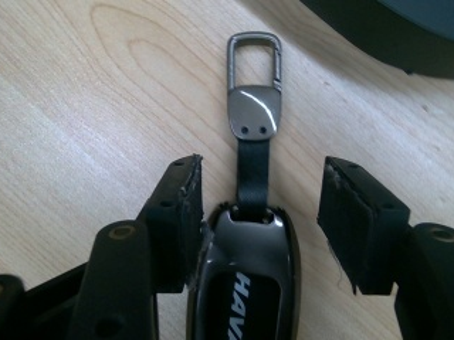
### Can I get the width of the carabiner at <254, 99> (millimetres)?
21 mm

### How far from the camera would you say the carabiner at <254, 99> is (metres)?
0.111 m

